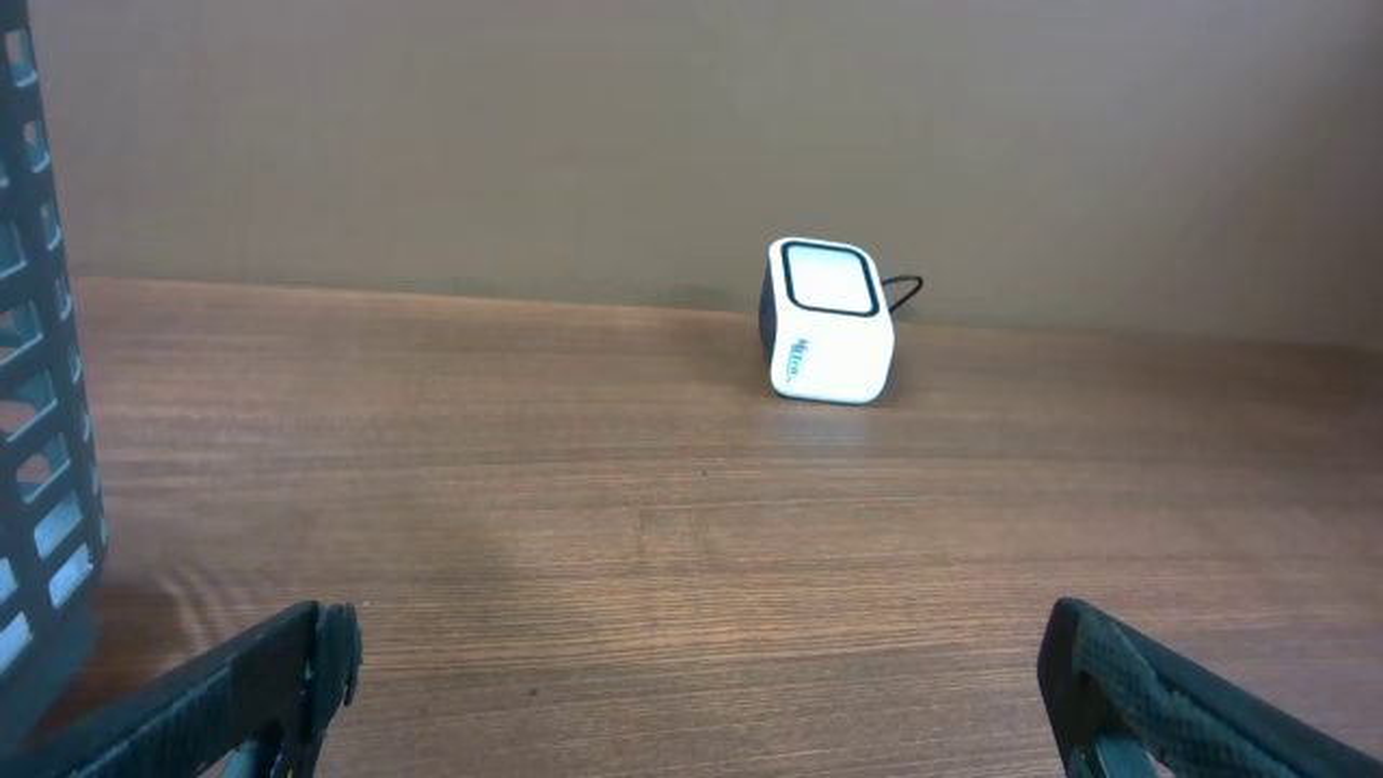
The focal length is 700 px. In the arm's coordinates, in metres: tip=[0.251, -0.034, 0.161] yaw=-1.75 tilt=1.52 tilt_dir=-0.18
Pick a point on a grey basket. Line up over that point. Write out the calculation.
Grey basket: pixel (50, 478)
Where the gripper would land: below the picture
Gap right in the picture ~ -0.191 m
Gap up in the picture ~ 0.108 m
Picture right, in the arm's axes = (cos(yaw), sin(yaw)) = (cos(-1.75), sin(-1.75)) = (-0.178, -0.984)
Picture up, in the arm's axes = (-sin(yaw), cos(yaw)) = (0.984, -0.178)
Move = gap right * picture right + gap up * picture up = -0.191 * (-0.178, -0.984) + 0.108 * (0.984, -0.178) = (0.140, 0.169) m
Goal = tip + move = (0.251, -0.034) + (0.140, 0.169) = (0.391, 0.135) m
Length of the move = sqrt(0.140**2 + 0.169**2) = 0.219 m
Lined up to begin with (within 0.02 m)? 0.219 >= 0.02, so no
